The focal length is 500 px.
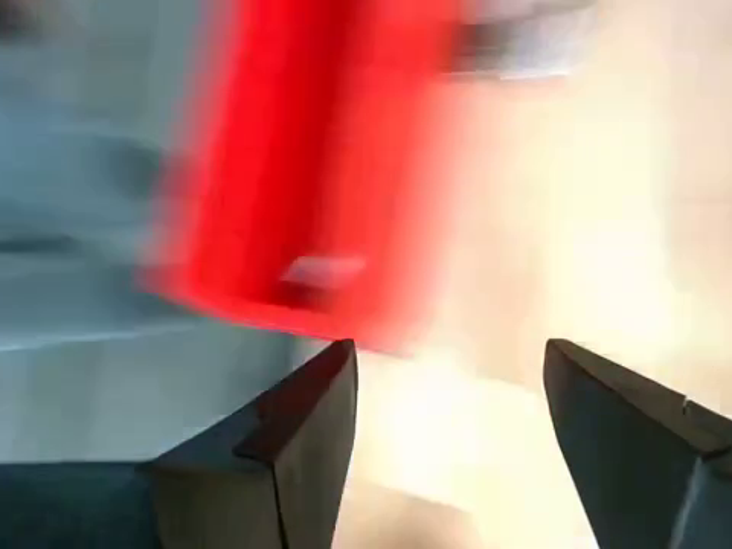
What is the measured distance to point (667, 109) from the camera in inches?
9.88

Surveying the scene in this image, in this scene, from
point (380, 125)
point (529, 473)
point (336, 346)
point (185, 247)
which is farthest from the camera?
point (380, 125)

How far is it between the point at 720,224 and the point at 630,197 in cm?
4.5

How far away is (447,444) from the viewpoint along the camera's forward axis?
0.908 ft

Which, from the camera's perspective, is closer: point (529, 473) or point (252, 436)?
point (252, 436)

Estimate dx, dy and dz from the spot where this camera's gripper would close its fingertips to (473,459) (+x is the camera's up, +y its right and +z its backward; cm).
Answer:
(-8.4, 3.9, -16.2)

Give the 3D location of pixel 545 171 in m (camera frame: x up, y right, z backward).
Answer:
(0.059, 0.102, -0.275)

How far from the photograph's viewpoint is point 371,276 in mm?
300

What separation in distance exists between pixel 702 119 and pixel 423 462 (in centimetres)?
24.0

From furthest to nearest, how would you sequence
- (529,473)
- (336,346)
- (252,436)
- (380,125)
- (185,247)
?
(380,125) > (185,247) > (529,473) > (336,346) > (252,436)

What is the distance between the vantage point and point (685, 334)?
0.764 feet

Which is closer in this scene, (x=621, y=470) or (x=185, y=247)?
(x=621, y=470)

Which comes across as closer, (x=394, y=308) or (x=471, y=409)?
(x=471, y=409)

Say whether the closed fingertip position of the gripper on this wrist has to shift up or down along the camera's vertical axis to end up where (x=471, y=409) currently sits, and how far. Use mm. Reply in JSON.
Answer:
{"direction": "down", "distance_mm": 57}

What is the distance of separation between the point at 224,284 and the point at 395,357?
10.7 cm

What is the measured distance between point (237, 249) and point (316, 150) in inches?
3.40

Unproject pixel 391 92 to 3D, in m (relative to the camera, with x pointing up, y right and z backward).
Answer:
(0.114, 0.016, -0.310)

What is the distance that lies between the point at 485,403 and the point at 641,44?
21.7cm

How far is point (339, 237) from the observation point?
315mm

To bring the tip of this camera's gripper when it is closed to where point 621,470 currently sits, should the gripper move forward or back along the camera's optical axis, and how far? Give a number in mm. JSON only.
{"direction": "back", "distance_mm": 36}

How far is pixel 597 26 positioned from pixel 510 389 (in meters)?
0.213

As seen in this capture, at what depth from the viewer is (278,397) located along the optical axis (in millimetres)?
79

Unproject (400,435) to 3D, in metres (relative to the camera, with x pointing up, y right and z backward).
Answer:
(-0.094, 0.021, -0.289)

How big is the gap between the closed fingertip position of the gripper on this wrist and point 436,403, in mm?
185

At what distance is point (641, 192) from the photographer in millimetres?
251

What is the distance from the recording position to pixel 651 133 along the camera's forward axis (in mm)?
252

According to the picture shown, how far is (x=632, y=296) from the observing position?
0.246 m
